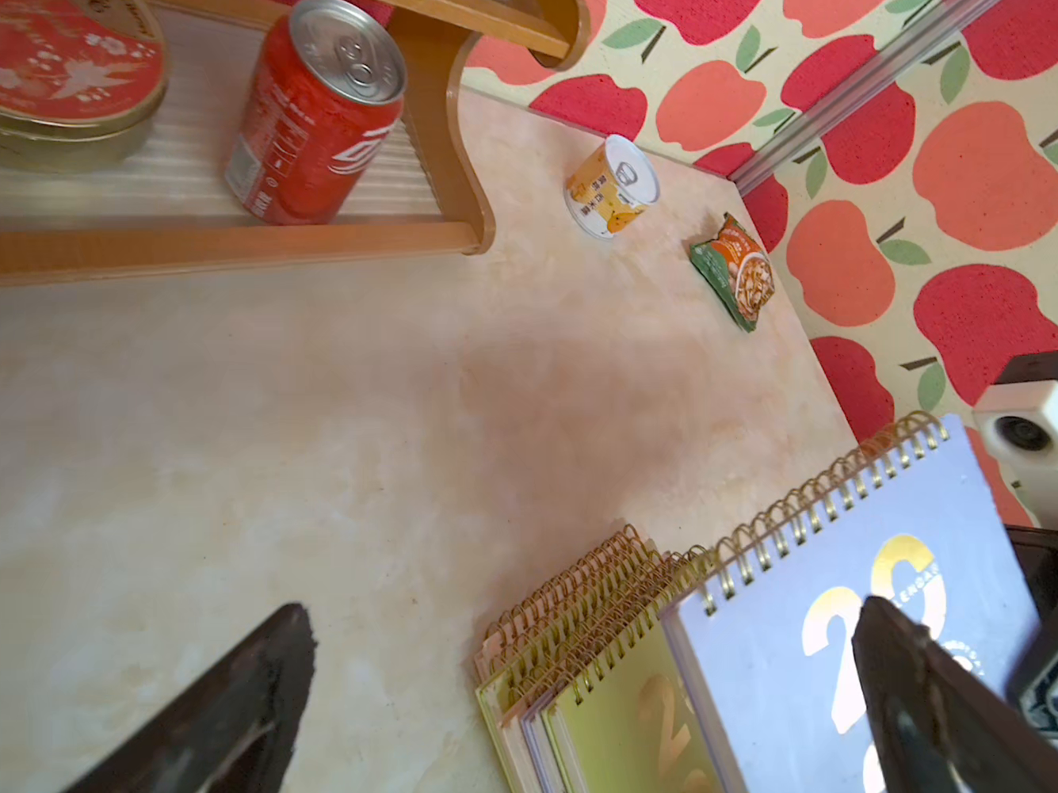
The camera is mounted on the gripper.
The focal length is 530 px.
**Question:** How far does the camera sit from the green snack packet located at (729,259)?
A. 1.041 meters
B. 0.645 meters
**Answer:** B. 0.645 meters

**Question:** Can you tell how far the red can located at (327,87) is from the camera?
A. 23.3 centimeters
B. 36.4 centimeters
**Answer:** A. 23.3 centimeters

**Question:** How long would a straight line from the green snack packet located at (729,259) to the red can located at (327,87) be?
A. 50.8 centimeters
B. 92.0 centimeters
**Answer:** A. 50.8 centimeters

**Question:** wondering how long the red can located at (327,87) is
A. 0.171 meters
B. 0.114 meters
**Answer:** B. 0.114 meters

